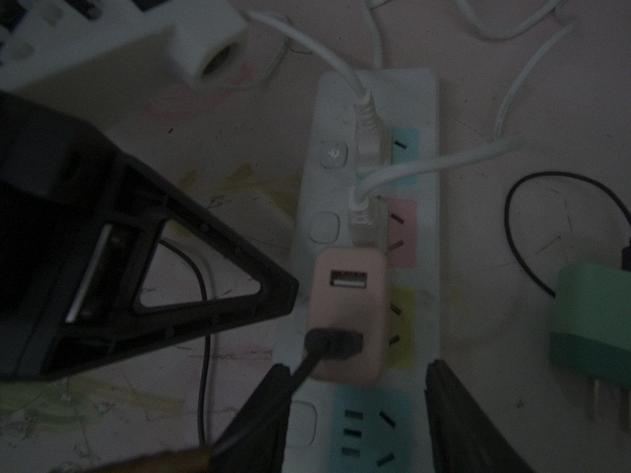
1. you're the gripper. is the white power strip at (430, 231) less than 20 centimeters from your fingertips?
Yes
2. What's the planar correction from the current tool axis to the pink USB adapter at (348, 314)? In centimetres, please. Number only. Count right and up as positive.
-0.3, +2.2
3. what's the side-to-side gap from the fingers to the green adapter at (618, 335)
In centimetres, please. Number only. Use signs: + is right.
+11.0
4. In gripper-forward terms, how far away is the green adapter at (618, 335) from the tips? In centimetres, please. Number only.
2.4
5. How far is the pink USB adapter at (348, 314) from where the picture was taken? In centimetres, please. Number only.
9.0
